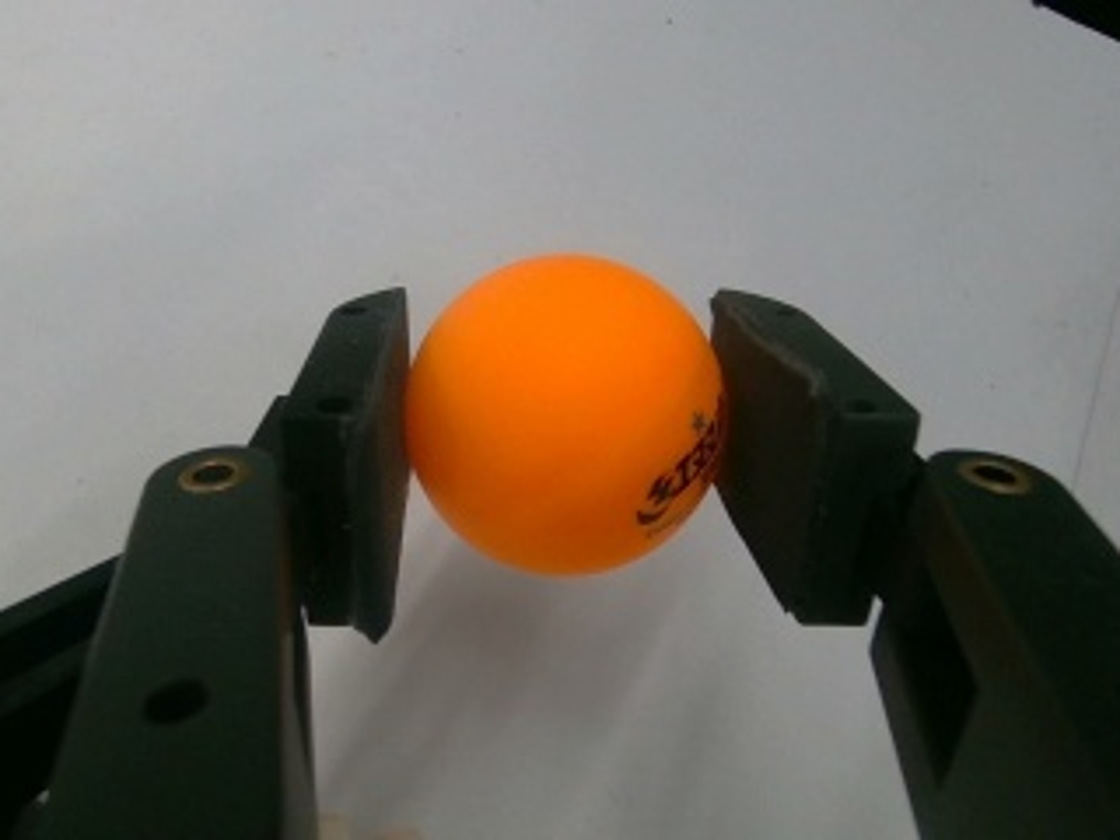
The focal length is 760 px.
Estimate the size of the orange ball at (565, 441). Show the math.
Actual span ≈ 3.7 cm
Opposite edges: (565, 257), (565, 572)
Apparent span = 572 - 257 = 315 px
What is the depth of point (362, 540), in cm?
8.2
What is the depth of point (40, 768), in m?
0.064
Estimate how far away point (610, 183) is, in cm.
19.7
